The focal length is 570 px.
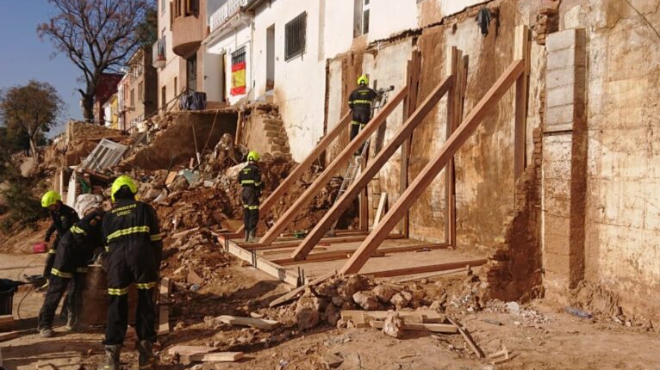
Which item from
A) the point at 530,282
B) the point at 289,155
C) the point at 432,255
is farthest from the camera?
the point at 289,155

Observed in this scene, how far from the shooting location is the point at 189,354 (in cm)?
540

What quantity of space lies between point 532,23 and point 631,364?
477 cm

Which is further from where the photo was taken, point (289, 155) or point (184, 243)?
point (289, 155)

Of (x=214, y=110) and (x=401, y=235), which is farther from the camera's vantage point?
(x=214, y=110)

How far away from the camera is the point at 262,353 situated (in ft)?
18.1

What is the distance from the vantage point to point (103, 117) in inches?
2254

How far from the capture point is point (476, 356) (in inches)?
200

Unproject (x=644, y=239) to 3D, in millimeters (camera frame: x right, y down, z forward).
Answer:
(3039, 529, 5654)

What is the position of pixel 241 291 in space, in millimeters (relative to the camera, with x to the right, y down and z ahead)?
(-1201, 1441, 7702)

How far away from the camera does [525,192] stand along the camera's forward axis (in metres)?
6.63

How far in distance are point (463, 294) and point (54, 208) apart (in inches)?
204

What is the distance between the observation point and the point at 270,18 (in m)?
18.3

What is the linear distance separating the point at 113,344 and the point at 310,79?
35.9ft

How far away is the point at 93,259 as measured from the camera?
6.74 meters

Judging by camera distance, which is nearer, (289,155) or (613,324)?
(613,324)

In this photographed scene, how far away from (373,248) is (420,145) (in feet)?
13.4

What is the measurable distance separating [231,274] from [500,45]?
5.27m

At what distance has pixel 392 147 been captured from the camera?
8670 mm

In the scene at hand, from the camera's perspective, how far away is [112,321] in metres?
5.12

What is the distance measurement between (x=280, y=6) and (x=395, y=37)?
6.97 meters

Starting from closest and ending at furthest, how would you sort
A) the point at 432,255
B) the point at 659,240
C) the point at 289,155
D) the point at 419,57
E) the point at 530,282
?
1. the point at 659,240
2. the point at 530,282
3. the point at 432,255
4. the point at 419,57
5. the point at 289,155

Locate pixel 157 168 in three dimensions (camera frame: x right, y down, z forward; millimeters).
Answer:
(-5418, -528, 17660)
